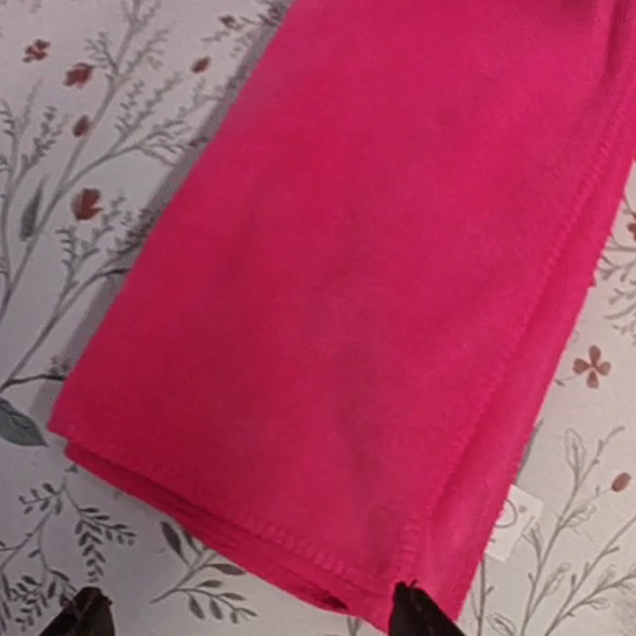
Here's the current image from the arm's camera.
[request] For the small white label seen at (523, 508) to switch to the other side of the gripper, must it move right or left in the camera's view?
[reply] left
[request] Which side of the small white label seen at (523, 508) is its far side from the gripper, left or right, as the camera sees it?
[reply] right
